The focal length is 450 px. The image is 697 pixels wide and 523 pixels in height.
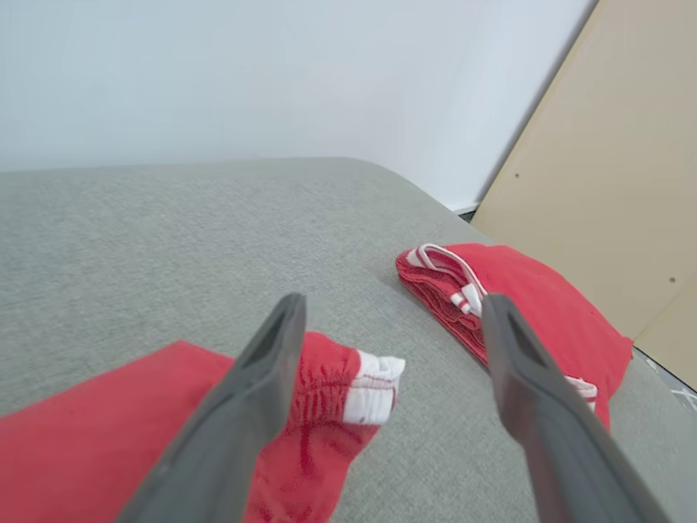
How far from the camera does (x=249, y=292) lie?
263mm

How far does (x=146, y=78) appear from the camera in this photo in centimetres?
44.5

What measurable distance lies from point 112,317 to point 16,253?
0.062 metres

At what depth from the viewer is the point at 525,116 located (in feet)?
3.589

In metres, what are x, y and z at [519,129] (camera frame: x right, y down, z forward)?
(0.431, -0.333, 1.110)

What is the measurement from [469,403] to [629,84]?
95.5 cm

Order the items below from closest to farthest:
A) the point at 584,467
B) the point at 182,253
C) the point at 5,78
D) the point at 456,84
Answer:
1. the point at 584,467
2. the point at 182,253
3. the point at 5,78
4. the point at 456,84

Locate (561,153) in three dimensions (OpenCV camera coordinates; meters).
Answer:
(0.509, -0.259, 1.039)

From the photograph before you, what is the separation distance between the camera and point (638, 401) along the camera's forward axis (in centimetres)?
34.0

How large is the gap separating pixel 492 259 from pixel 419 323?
0.097 metres

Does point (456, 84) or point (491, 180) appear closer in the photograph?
point (456, 84)

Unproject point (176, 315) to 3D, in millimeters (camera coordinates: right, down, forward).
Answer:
(-85, 27, 227)

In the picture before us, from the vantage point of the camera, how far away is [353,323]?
0.897 ft

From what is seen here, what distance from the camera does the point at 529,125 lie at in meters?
1.077

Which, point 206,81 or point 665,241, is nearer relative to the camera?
point 206,81

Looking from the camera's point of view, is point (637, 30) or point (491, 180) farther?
point (491, 180)

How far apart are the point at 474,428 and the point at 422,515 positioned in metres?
0.071

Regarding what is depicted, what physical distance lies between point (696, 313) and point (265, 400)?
109.1cm

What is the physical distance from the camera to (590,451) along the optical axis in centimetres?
6.1

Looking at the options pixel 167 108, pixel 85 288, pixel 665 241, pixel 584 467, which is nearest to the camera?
pixel 584 467

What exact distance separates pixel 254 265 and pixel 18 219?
0.412ft

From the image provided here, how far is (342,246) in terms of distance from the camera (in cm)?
34.9

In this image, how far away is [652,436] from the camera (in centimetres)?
30.9
